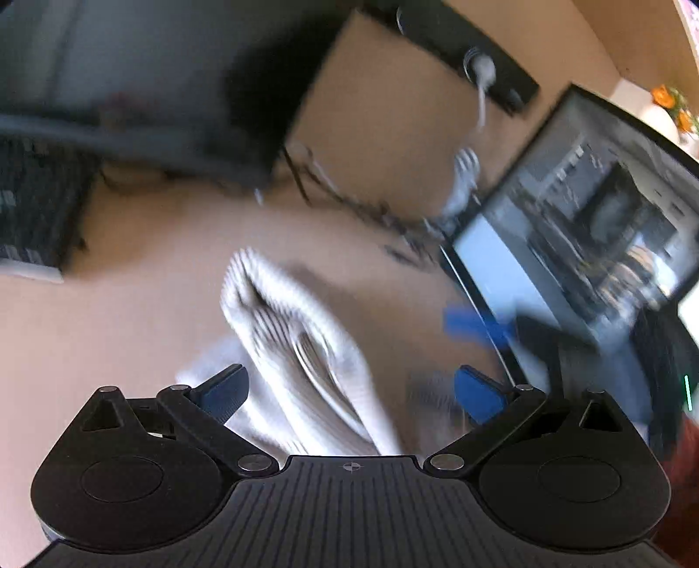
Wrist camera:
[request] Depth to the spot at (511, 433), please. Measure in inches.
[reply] about 2.7in
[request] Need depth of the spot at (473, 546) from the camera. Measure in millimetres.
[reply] about 37mm
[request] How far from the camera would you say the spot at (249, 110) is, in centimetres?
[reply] about 22.4cm
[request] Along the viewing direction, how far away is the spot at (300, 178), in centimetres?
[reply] about 45.7cm
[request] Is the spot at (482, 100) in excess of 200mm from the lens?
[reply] yes
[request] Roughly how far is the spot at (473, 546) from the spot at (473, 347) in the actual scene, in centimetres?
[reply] about 41.5cm
